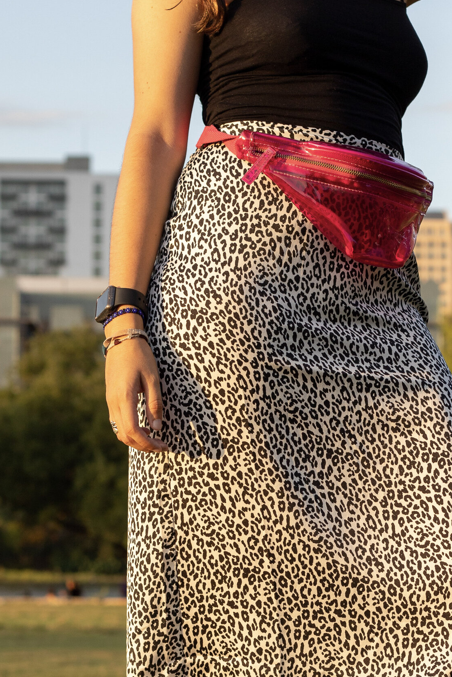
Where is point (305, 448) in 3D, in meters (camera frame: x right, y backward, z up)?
(0.14, -2.55, -0.20)

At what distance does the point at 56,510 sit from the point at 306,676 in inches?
2172

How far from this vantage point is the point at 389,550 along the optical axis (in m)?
2.48

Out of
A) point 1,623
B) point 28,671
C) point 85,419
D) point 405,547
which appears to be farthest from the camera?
point 85,419

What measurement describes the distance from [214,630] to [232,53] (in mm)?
1073

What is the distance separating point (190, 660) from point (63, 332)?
73203 mm

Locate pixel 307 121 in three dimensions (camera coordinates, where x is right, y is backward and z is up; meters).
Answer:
(0.15, -2.66, 0.40)

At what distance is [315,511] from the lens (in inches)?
99.3

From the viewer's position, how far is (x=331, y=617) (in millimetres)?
2499

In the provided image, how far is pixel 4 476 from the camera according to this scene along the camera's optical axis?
56.0 metres

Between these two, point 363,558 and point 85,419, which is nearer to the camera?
point 363,558

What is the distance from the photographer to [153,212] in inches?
107

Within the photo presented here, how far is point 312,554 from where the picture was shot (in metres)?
2.50

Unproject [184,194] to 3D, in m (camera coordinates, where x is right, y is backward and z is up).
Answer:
(-0.08, -2.73, 0.27)

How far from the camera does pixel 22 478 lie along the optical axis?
56.3 metres

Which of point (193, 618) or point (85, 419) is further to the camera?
point (85, 419)

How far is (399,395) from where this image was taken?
8.37 ft

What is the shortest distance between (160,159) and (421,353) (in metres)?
0.61

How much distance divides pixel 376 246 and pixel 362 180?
0.12 meters

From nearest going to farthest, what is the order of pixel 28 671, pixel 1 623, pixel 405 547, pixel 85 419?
1. pixel 405 547
2. pixel 28 671
3. pixel 1 623
4. pixel 85 419

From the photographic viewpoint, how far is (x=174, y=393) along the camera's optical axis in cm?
263

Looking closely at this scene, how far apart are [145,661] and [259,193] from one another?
34.5 inches
